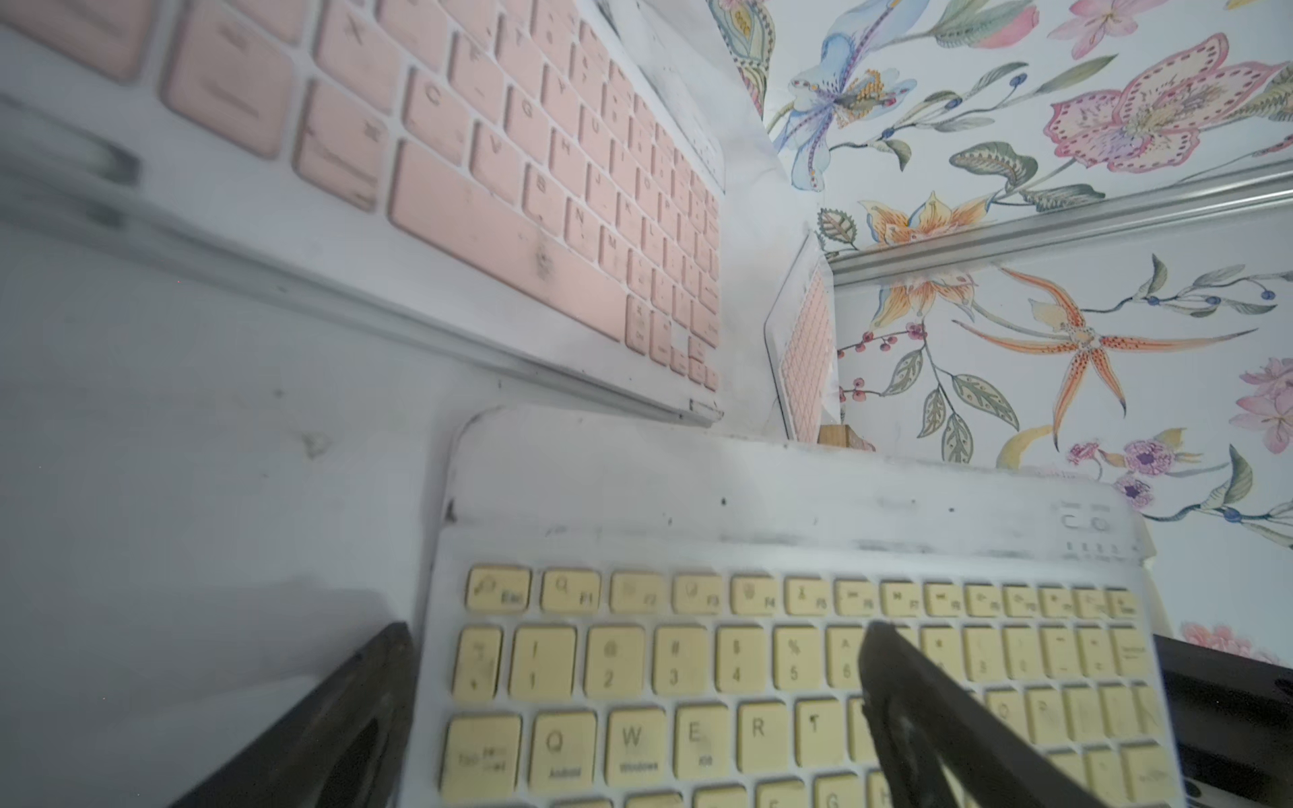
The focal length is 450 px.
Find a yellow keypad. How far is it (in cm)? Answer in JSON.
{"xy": [495, 584], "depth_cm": 10.6}
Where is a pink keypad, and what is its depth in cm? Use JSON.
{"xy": [357, 54], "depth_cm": 8.5}
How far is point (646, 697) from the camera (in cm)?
11.5
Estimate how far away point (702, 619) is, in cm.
12.7
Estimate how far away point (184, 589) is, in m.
0.070
